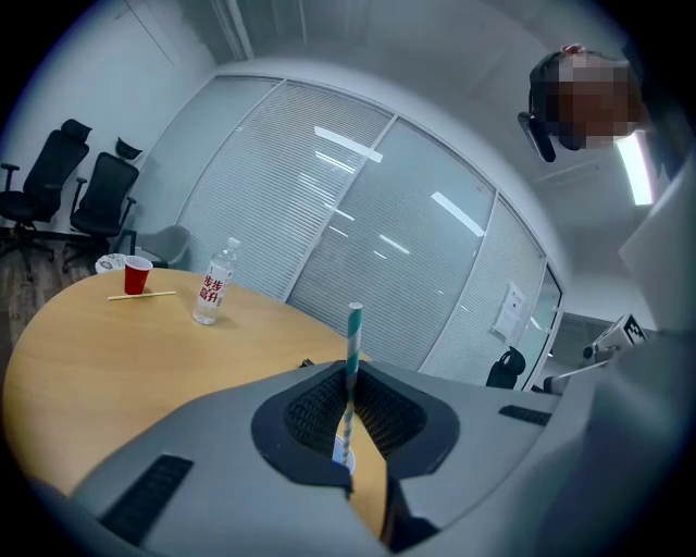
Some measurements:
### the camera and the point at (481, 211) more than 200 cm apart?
nope

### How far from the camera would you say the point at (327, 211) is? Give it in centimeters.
97.8 cm

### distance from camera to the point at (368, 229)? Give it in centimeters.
100.6 cm

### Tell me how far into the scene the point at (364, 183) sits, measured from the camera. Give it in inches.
38.8 in

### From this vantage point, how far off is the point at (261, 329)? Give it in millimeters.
486 mm

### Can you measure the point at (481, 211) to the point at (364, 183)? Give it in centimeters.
98.2 cm

